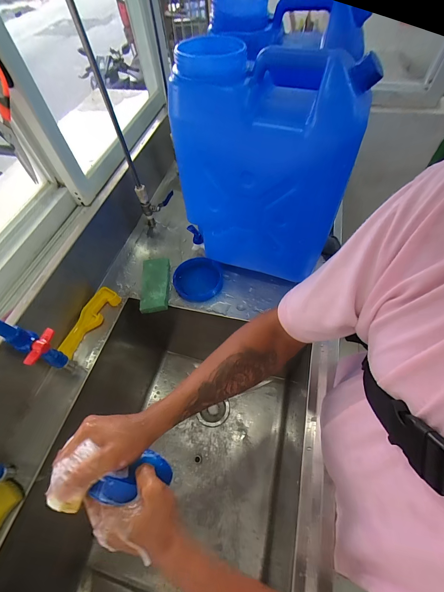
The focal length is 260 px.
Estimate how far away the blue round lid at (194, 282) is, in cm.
68.0
